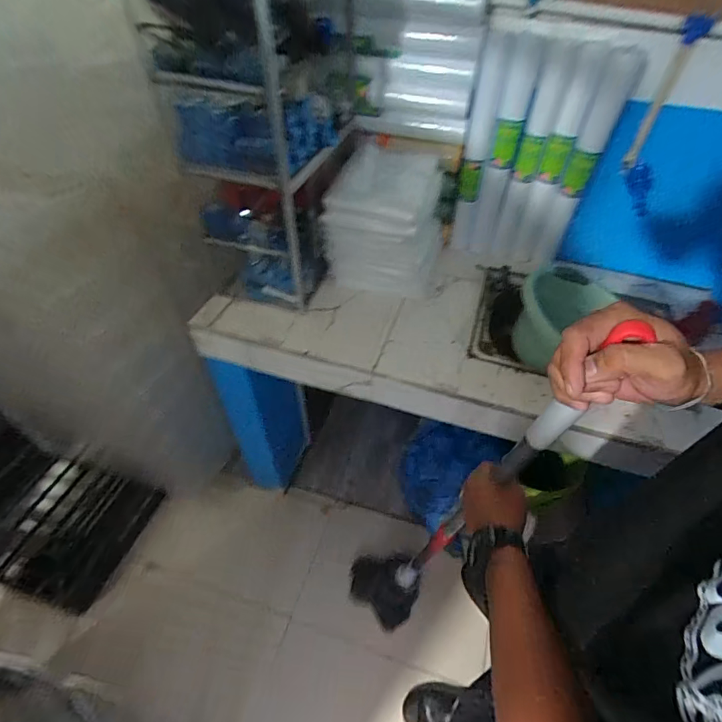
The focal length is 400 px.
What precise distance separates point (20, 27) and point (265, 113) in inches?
14.78

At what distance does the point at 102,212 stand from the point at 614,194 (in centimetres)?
108.3

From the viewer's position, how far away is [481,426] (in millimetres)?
831

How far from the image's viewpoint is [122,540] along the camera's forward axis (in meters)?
1.296

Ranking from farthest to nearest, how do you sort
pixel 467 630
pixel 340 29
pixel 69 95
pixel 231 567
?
pixel 231 567, pixel 467 630, pixel 340 29, pixel 69 95

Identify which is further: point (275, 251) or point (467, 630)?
point (467, 630)

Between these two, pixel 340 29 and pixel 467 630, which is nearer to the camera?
pixel 340 29

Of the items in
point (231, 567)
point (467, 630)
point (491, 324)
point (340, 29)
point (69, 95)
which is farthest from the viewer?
point (231, 567)

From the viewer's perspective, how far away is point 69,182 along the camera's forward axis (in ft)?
2.508

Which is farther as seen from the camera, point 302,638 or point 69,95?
point 302,638

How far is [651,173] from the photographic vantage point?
839mm

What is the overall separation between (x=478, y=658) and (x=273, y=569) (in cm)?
65.0

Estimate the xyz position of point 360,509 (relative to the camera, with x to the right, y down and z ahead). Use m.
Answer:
(0.002, 0.512, 1.409)

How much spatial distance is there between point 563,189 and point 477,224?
8.17 inches

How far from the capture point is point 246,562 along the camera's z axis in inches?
51.49

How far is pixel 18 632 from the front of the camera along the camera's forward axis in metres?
1.116

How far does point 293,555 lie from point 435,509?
19.33 inches

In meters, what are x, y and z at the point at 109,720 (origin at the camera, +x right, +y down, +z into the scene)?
(-0.572, 0.820, 0.975)

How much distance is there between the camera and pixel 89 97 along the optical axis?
0.695 metres

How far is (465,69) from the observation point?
76.9 centimetres

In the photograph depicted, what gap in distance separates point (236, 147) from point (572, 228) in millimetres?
786

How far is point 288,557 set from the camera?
4.366 ft

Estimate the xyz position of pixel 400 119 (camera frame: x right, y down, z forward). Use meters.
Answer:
(0.089, -0.539, 0.886)
